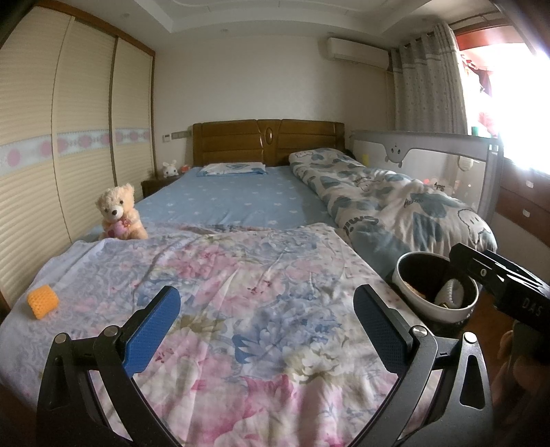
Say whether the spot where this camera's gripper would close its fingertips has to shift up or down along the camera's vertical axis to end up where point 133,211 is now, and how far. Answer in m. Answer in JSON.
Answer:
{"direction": "up", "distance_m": 0.082}

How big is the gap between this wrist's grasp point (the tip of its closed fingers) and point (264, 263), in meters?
0.297

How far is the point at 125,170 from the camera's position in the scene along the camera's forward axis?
1.814 m

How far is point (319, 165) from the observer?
173.9 centimetres

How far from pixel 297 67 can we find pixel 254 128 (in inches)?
37.17

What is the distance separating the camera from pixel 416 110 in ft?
5.218

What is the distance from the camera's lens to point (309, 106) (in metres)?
2.146

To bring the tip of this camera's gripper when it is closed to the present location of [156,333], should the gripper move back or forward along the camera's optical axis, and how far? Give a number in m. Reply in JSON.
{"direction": "back", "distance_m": 0.052}

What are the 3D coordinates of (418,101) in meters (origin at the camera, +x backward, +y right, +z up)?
(-1.508, 1.625, 1.315)

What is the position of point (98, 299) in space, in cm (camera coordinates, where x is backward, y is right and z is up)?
(-29.6, -31.8, -14.1)

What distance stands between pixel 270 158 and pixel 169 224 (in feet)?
5.768

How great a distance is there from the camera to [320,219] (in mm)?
866

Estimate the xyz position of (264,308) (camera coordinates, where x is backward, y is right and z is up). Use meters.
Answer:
(-0.305, -0.001, -0.124)

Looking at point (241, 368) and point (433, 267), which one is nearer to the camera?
point (241, 368)

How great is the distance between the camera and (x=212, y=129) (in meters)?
2.212

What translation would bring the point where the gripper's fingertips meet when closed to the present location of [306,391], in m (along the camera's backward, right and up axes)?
(-0.042, 0.044, -0.141)

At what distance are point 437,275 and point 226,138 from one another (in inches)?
92.12

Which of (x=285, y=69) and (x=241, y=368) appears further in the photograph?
(x=285, y=69)

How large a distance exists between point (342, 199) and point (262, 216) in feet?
1.138

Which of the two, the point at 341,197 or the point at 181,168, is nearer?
the point at 341,197

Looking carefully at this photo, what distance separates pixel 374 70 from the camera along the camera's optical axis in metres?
1.891

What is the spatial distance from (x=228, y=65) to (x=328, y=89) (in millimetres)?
1228

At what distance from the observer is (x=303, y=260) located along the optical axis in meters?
0.425

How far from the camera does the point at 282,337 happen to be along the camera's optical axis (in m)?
0.251

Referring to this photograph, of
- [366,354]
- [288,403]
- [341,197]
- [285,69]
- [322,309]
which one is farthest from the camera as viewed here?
[285,69]

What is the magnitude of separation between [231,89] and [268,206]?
1848mm

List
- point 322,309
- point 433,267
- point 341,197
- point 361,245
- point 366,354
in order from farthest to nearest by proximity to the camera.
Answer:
point 341,197, point 361,245, point 433,267, point 322,309, point 366,354
